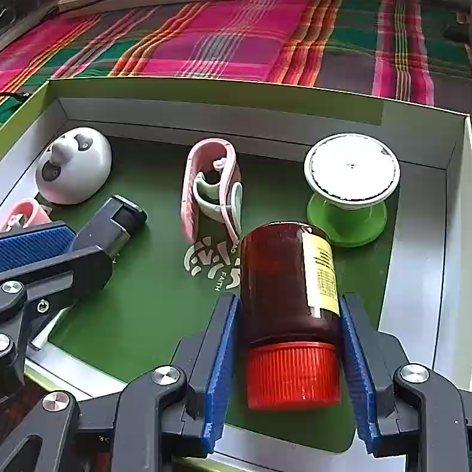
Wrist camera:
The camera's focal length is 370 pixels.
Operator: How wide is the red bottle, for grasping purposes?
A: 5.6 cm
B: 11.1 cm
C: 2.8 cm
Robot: C: 2.8 cm
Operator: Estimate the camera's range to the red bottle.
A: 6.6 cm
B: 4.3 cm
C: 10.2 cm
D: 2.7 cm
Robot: C: 10.2 cm
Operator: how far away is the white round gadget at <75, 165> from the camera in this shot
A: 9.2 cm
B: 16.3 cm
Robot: B: 16.3 cm
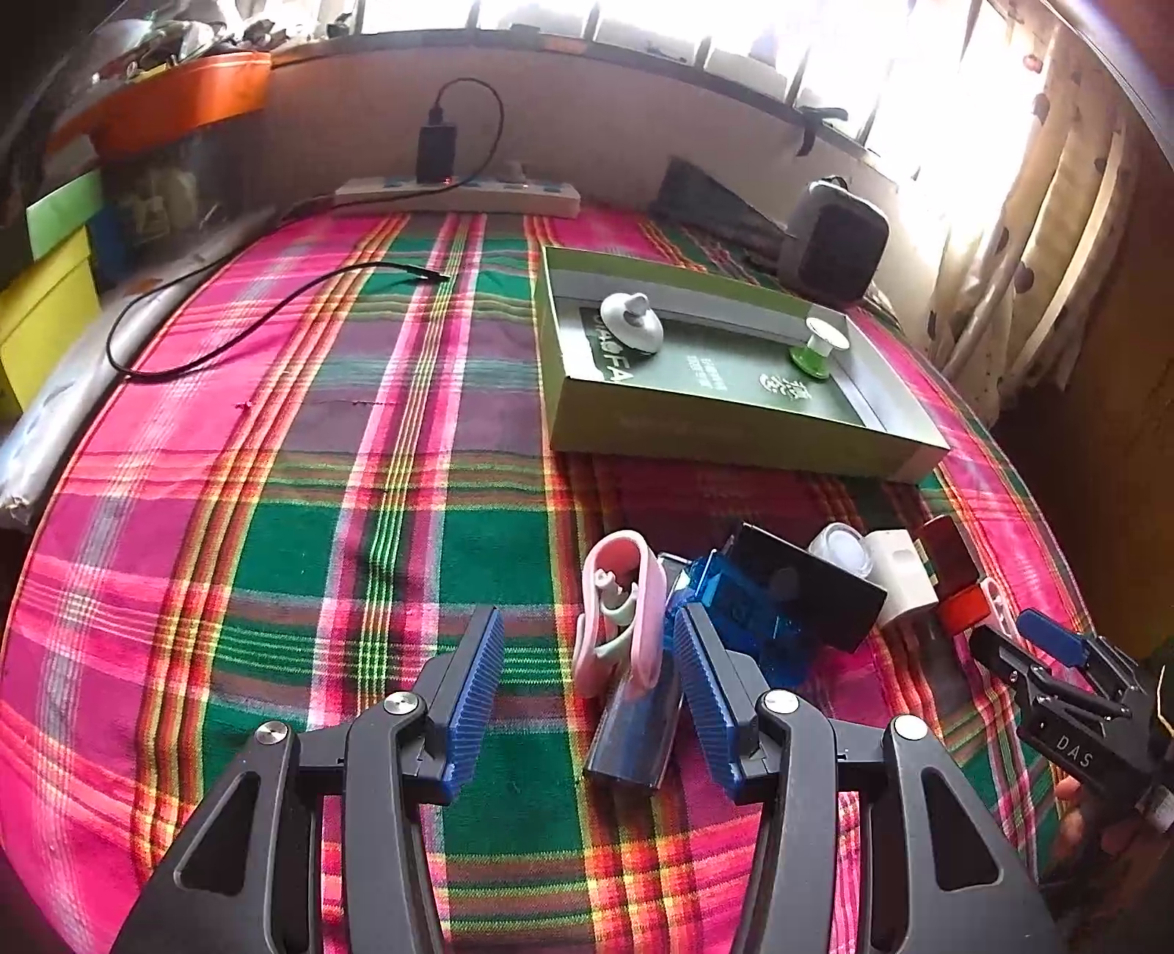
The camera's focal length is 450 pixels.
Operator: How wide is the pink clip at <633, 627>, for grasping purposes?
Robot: 2.2 cm
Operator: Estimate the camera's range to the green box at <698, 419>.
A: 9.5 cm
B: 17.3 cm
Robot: B: 17.3 cm
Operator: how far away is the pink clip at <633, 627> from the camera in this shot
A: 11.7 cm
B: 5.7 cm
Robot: A: 11.7 cm
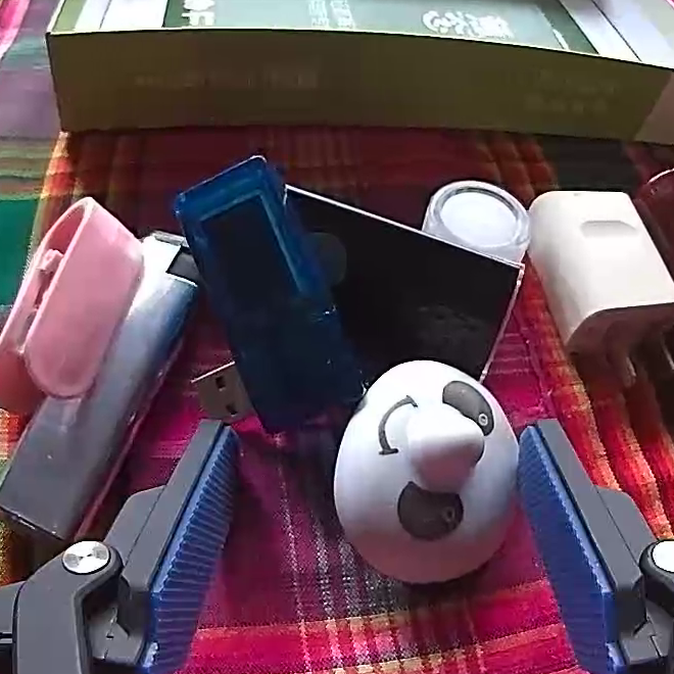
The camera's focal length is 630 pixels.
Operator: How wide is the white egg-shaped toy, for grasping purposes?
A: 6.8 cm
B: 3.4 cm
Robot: B: 3.4 cm
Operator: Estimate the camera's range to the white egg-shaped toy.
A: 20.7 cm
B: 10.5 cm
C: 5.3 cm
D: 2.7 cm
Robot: B: 10.5 cm
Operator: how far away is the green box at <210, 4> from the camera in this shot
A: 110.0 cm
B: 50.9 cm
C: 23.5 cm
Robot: C: 23.5 cm
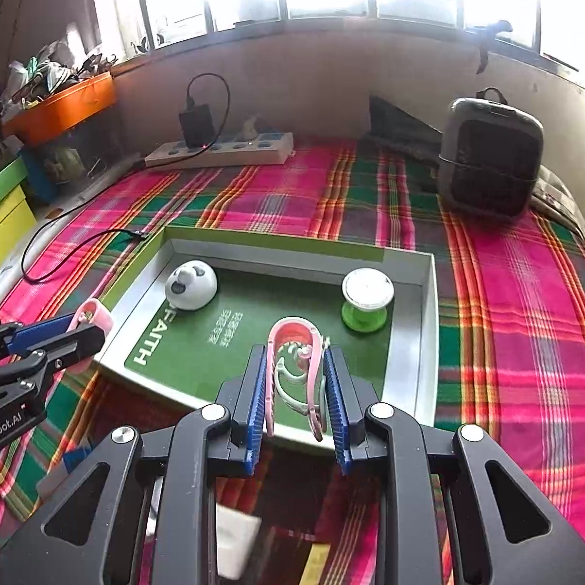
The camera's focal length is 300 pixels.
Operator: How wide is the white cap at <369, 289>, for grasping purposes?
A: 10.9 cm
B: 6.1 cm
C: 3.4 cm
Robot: C: 3.4 cm
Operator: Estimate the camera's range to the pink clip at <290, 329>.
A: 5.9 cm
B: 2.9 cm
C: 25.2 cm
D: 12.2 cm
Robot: D: 12.2 cm
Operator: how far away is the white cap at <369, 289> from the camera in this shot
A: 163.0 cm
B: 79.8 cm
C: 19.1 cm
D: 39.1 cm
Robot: C: 19.1 cm
